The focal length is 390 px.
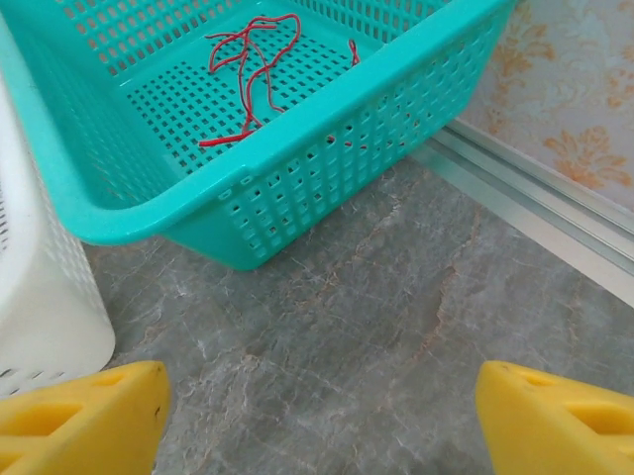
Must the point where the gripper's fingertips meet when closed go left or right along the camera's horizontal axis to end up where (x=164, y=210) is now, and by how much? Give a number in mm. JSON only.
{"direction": "left", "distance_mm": 52}

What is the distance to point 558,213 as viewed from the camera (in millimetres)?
215

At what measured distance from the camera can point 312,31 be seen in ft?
1.20

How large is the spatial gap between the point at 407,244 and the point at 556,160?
0.14 meters

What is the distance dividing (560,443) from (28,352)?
188mm

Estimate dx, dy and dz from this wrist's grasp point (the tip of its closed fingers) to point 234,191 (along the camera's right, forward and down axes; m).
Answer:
(-0.034, 0.056, -0.052)

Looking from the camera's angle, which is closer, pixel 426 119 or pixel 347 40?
pixel 426 119

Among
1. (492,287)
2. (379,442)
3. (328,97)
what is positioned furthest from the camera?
(492,287)

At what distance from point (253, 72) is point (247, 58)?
0.03 metres

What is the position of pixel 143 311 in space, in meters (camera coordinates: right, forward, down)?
(-0.108, 0.235, 0.047)

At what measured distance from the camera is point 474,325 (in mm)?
187

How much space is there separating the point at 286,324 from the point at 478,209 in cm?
12.7

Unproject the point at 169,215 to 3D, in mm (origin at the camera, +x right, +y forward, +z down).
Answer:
(-49, 126, -6)

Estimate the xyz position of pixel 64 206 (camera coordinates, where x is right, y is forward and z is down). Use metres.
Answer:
(-0.092, 0.139, -0.010)

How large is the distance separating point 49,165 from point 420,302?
0.18 meters

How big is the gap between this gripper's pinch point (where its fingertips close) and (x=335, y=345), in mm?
106

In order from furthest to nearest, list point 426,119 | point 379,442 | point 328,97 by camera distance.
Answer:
point 426,119 > point 379,442 > point 328,97

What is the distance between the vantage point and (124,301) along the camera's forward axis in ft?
0.79

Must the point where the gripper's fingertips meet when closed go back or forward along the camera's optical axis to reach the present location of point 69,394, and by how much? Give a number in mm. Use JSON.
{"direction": "back", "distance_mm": 20}

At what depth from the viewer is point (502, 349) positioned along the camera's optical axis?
178 mm

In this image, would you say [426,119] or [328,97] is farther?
[426,119]

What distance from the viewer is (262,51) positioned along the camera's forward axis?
1.199 feet

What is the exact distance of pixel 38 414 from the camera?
0.234 feet

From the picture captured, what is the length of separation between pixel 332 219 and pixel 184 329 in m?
0.11

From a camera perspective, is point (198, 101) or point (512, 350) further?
point (198, 101)

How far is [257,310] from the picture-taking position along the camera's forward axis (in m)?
0.22

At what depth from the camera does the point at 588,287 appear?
185 mm
